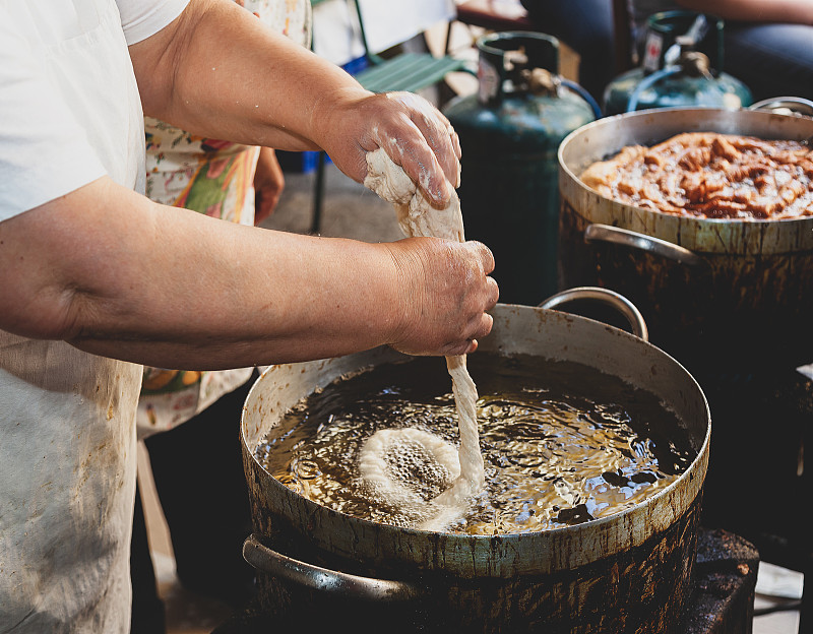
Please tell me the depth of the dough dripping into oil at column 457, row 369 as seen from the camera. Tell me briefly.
Looks like 4.2 ft.
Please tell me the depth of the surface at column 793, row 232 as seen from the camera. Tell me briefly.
It's about 4.8 ft away.
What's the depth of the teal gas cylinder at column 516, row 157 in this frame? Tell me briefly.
Depth: 7.5 ft.
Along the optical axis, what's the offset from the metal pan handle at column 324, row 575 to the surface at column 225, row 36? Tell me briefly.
0.9 ft behind.
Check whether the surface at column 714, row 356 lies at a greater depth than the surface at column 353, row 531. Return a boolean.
True
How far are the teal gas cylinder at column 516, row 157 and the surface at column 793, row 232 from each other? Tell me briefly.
They're about 2.8 ft apart.
